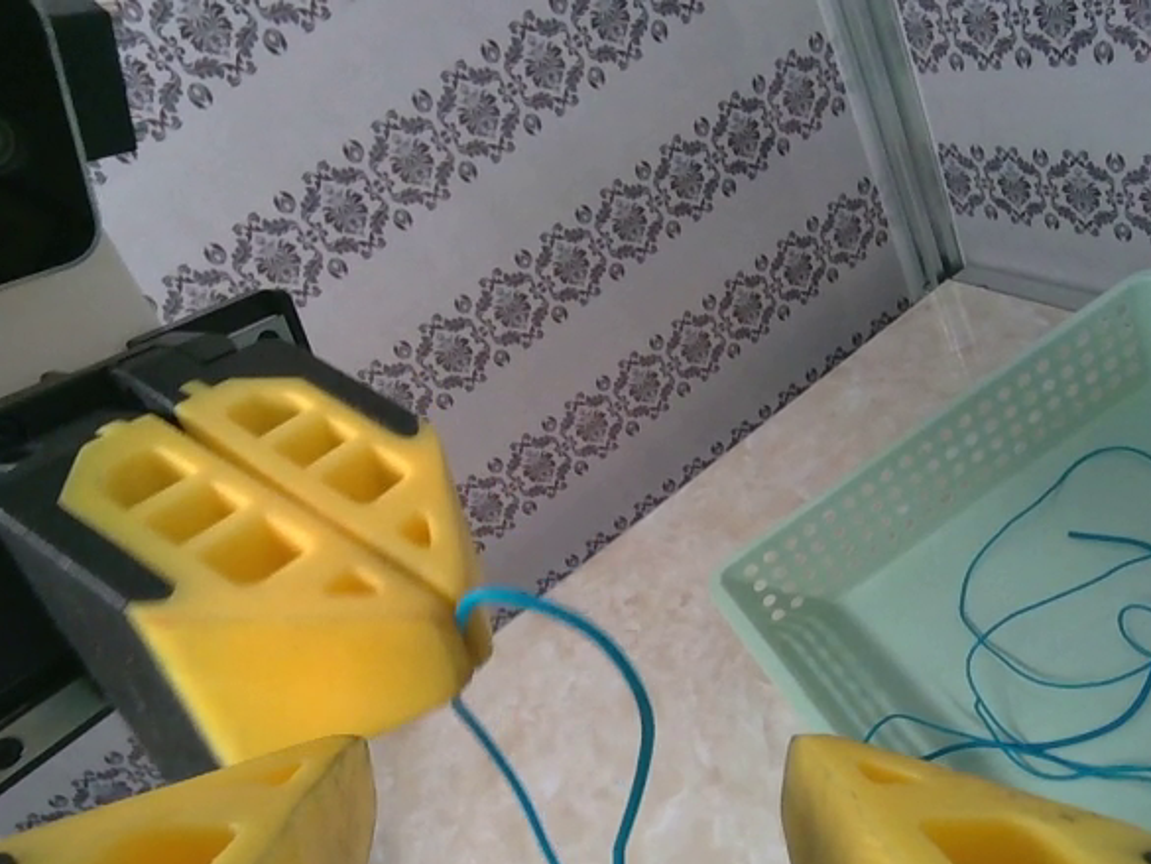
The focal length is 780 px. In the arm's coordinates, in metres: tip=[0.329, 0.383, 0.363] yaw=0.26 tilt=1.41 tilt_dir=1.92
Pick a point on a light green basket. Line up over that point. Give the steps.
Light green basket: at (870, 532)
Spot straight below the gripper: below the picture
Offset right in the picture ~ 0.050 m
Offset up in the picture ~ 0.326 m
Picture right, in the arm's axes = (cos(yaw), sin(yaw)) = (cos(0.26), sin(0.26)) = (0.966, 0.257)
Picture up, in the arm's axes = (-sin(yaw), cos(yaw)) = (-0.257, 0.966)
Move = offset right * picture right + offset up * picture up = 0.050 * (0.966, 0.257) + 0.326 * (-0.257, 0.966) = (-0.035, 0.328) m
New position = tip + move = (0.329, 0.383) + (-0.035, 0.328) = (0.294, 0.711) m
Length of the move = sqrt((-0.035)**2 + 0.328**2) = 0.330 m
Lined up before the move (within 0.02 m)? 0.330 >= 0.02, so no
